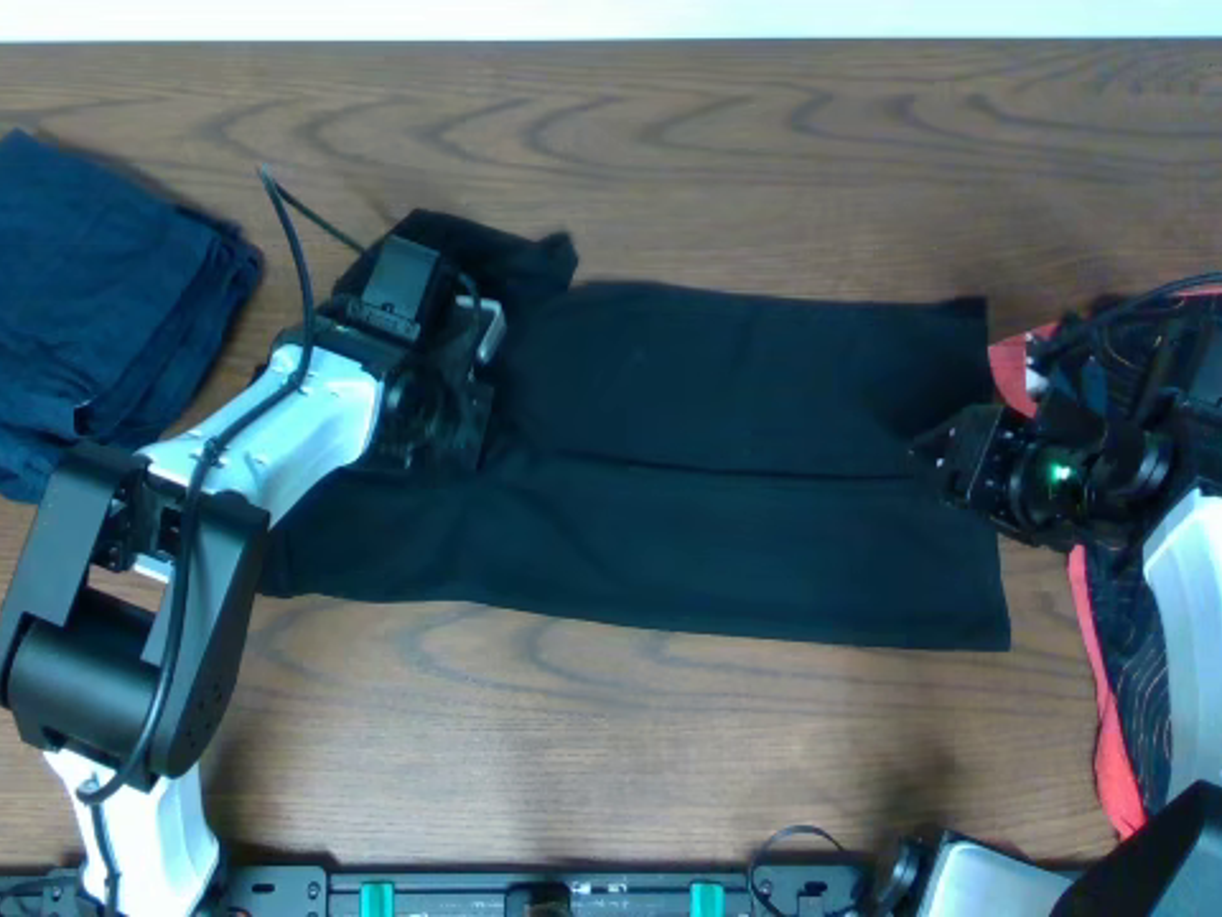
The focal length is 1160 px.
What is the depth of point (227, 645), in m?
0.507
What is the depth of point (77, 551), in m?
0.489
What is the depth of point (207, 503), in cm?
49.3
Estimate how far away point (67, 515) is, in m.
0.490
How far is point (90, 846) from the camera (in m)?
0.611
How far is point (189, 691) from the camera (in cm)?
48.0
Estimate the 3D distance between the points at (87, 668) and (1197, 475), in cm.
51.1
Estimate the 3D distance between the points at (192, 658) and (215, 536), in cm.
5.1
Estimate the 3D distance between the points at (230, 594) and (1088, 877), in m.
0.369
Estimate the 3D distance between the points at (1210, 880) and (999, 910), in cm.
20.2
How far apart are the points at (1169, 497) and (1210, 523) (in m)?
0.032
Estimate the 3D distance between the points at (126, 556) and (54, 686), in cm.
6.8
